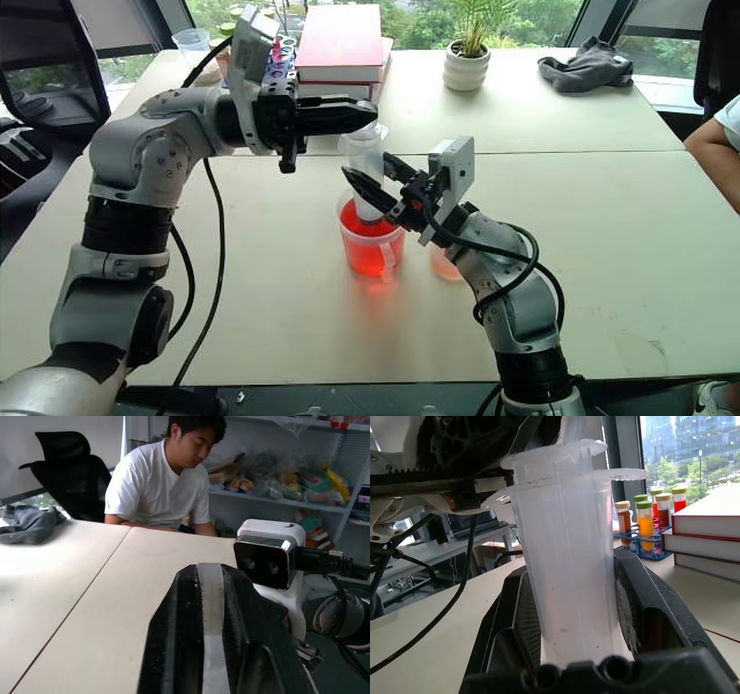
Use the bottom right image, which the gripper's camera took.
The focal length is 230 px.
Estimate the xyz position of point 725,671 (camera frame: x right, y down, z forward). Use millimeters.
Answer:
(41, 27, 53)

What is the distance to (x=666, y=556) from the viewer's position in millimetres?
512

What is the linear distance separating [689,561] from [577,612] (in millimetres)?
418

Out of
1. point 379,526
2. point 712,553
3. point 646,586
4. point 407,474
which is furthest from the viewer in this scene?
point 712,553

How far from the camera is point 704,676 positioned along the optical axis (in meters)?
0.050

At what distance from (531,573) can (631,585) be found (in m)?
0.035

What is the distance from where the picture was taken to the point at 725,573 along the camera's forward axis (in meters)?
0.370

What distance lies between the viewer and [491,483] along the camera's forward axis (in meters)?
0.105

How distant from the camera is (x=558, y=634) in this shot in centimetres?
8.8

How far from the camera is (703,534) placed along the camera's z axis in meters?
0.365

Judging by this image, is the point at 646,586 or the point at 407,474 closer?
the point at 646,586

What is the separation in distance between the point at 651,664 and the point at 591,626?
3.4cm

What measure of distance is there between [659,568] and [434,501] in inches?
17.70

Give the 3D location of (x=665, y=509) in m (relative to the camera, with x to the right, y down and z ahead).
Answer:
(0.268, -0.108, 0.535)

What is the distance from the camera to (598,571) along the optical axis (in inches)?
3.13

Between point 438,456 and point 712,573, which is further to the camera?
point 712,573

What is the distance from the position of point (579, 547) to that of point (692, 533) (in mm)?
383

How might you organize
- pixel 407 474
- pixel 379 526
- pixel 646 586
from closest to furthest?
pixel 646 586
pixel 407 474
pixel 379 526

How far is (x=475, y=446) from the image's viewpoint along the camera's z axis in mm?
93

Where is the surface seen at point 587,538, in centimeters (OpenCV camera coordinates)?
(1.1, -0.5, 7.5)

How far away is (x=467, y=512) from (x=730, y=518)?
1.231 feet

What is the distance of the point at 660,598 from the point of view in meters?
0.063

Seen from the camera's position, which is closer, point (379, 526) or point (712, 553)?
point (379, 526)
